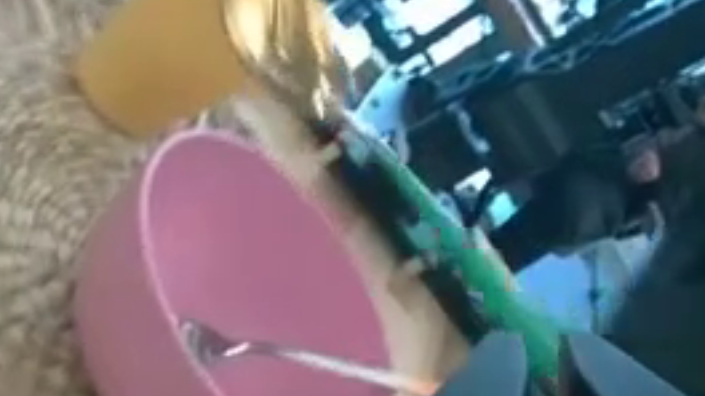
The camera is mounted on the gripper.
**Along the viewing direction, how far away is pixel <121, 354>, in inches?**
That's 12.1 in.

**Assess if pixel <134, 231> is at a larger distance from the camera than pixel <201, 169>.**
No.

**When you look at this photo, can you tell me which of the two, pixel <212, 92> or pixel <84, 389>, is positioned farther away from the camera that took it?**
Pixel <212, 92> is deeper.

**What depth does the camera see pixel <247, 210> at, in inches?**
Around 16.1 in.

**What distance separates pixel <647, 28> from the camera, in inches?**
Depth: 22.2 in.

